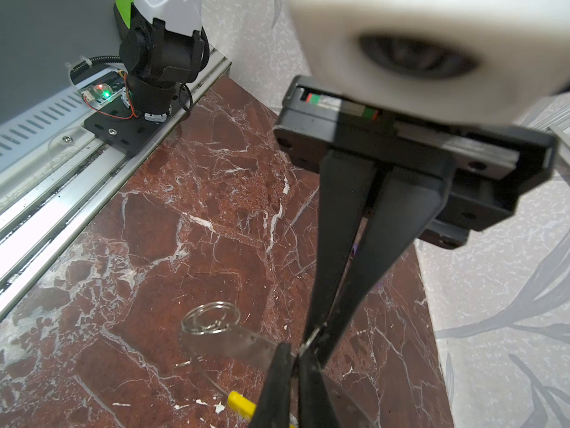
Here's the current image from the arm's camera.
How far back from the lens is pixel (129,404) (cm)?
23.7 centimeters from the camera.
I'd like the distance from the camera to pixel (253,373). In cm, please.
I'd estimate 31.0 centimeters.
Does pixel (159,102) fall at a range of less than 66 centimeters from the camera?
Yep.
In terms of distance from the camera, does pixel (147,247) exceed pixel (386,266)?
Yep.
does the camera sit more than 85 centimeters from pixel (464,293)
Nope.
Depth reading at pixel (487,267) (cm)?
Close to 58.2 centimeters.
